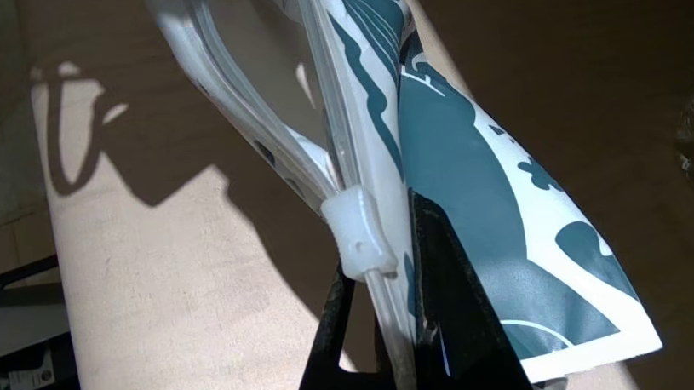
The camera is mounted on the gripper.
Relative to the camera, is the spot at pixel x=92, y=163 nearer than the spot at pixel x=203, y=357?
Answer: no
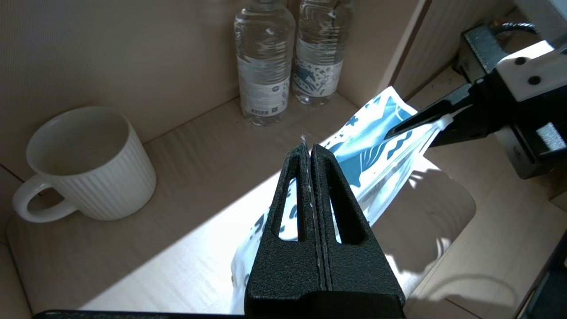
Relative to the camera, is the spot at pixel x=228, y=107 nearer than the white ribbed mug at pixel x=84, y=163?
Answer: no
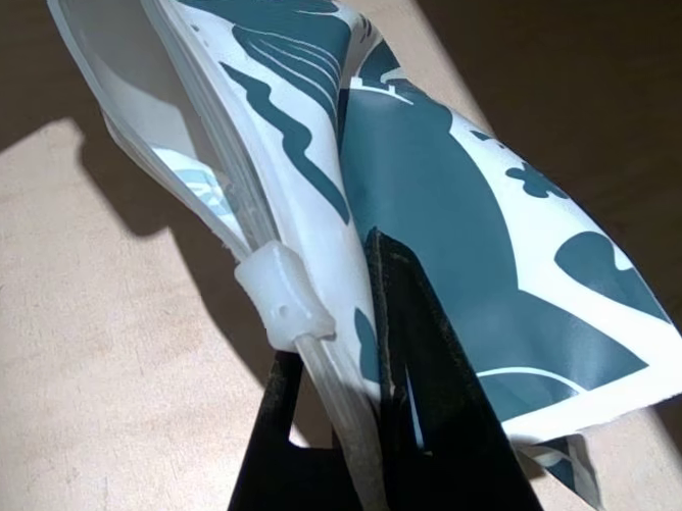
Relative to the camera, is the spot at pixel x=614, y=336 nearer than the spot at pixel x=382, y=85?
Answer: yes
